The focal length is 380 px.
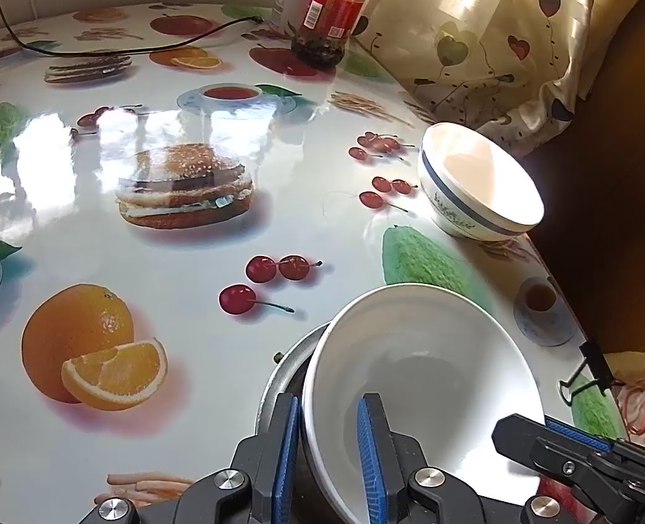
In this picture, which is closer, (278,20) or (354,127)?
(354,127)

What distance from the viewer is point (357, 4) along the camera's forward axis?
0.359 metres

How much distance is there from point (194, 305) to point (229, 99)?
0.213m

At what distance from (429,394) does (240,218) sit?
0.157 metres

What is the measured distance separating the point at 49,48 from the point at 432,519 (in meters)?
0.519

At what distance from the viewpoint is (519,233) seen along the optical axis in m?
0.256

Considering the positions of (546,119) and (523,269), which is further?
(546,119)

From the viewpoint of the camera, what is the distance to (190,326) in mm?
187

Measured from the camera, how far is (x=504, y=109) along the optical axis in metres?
0.585

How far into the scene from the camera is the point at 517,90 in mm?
575

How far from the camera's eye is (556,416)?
0.233 m

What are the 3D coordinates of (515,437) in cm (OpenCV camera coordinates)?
(8.1, 7.0, 13.0)

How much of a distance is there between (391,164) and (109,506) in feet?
1.074

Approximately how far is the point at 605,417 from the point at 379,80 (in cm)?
45.8

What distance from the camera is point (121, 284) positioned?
7.37 inches

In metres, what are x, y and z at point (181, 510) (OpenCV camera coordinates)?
(-0.029, 0.049, 0.060)

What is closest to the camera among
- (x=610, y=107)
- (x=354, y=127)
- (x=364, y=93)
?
(x=354, y=127)

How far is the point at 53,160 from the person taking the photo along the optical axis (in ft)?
0.717

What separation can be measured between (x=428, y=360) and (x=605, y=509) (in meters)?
0.099

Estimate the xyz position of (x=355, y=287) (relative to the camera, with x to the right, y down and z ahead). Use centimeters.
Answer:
(2.1, 1.6, 23.8)

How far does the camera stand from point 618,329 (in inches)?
30.84

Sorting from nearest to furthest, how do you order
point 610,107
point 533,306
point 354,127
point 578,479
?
point 578,479
point 533,306
point 354,127
point 610,107

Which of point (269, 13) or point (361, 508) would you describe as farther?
point (269, 13)
